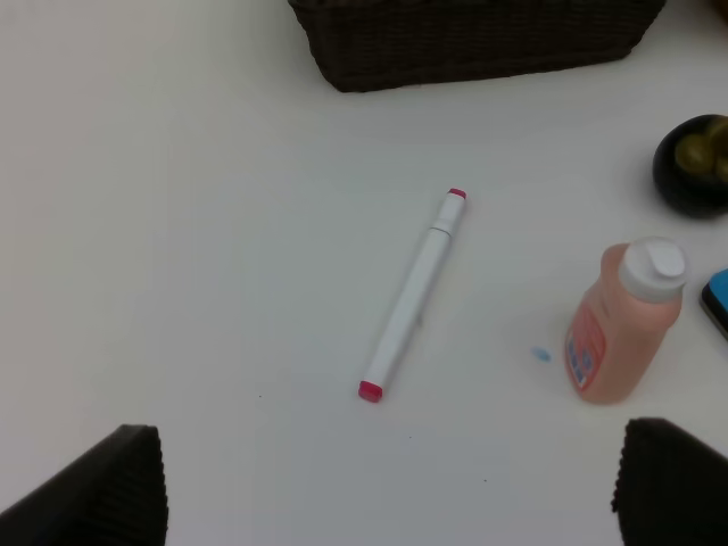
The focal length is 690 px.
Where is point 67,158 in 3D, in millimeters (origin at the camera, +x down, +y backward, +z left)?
(-74, -466, 197)

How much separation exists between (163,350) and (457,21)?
27.5cm

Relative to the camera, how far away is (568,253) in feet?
1.383

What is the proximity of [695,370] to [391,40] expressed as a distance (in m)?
0.270

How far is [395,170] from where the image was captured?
460 mm

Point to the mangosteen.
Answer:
(694,166)

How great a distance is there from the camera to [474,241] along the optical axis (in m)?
0.426

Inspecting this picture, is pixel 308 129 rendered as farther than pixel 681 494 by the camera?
Yes

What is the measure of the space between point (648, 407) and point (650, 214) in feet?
0.436

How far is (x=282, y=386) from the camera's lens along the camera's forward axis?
1.221 feet

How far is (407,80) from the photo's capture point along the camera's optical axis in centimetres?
49.2

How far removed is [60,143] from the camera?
473mm

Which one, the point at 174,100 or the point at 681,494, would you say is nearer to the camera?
the point at 681,494

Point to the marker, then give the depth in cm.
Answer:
(415, 296), 39.4 cm

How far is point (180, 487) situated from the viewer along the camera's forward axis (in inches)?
13.46

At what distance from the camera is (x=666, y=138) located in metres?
0.431

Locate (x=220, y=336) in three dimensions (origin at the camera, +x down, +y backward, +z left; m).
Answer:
(0.037, -0.390, 0.080)

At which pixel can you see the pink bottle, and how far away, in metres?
(620,323), 0.317 metres

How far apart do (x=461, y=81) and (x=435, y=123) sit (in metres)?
0.045

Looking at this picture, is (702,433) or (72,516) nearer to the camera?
(72,516)
